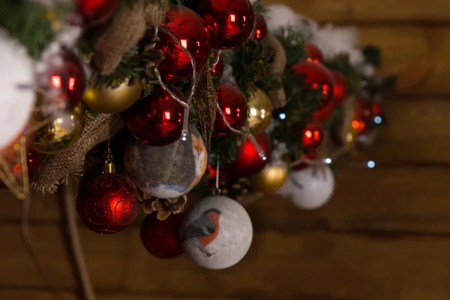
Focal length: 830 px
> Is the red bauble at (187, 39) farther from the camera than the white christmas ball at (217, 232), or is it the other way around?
the white christmas ball
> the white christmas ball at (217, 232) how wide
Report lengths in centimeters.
~8.7 cm
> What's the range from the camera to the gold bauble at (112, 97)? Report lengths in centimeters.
~80.1 cm
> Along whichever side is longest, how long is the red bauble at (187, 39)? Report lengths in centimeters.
~7.3 cm
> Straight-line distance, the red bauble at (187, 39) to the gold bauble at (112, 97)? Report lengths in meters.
~0.099 m
